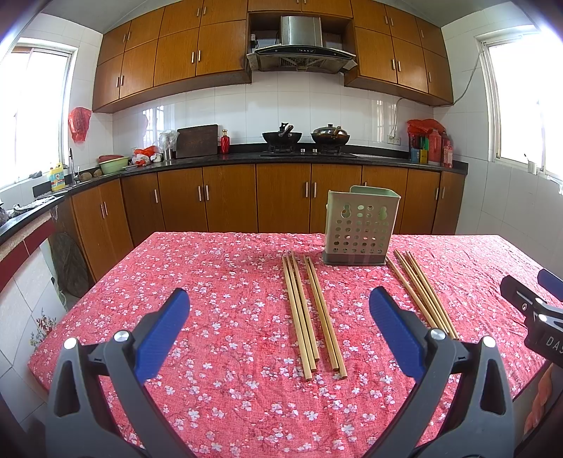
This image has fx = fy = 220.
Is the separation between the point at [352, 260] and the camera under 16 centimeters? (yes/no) no
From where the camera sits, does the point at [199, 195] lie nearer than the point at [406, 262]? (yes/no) no
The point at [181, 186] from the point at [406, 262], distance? roughly 150 centimeters
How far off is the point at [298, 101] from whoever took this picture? roughly 175 centimeters
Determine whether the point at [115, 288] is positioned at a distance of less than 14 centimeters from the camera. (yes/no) no
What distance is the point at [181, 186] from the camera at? roughly 145 centimeters
